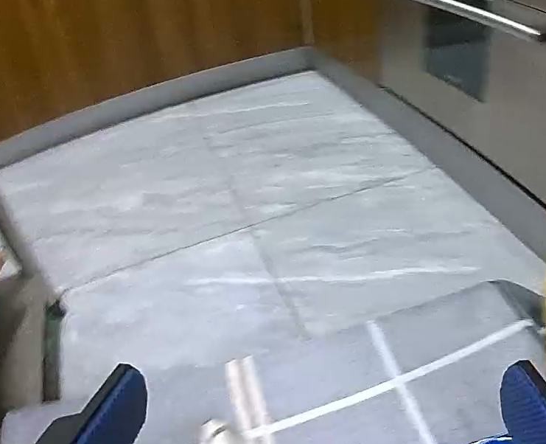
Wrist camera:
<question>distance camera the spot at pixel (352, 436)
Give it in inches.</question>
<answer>12.4 inches</answer>
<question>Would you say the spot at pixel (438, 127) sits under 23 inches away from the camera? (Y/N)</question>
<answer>N</answer>
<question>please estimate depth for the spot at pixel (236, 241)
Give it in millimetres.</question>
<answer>881 millimetres</answer>
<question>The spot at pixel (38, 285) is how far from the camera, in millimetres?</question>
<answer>711 millimetres</answer>
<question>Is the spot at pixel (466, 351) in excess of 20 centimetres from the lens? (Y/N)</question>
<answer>Y</answer>
